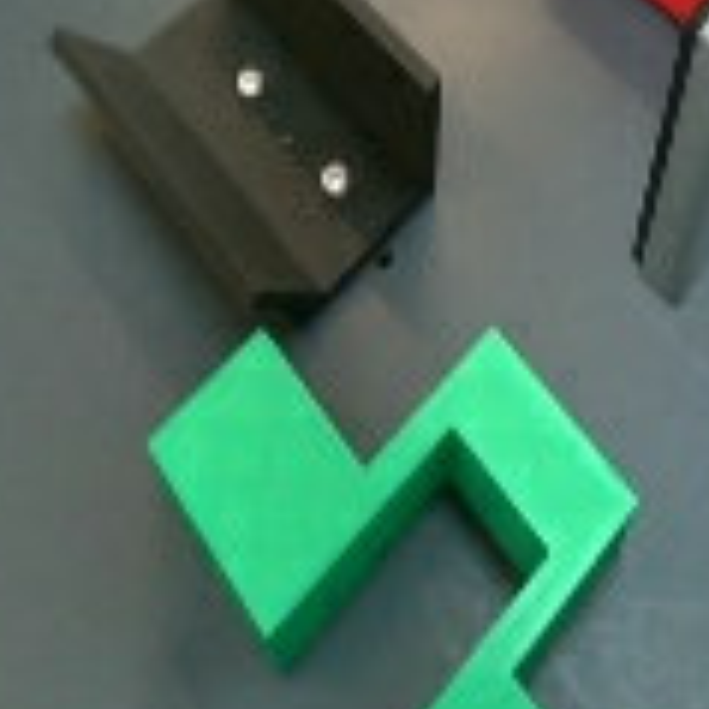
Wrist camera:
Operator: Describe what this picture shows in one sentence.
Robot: A bright green angular block with notches cut into it lies on a grey surface below a black channel-shaped part held by two shiny screws, with bits of grey and red objects at the upper right.
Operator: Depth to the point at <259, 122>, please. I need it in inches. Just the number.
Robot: 14.2
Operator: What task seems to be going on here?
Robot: It may be placing or picking up the green angular part near the black holder, though the photo doesn't make it certain.
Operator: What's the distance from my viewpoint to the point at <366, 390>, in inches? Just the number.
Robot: 12.8
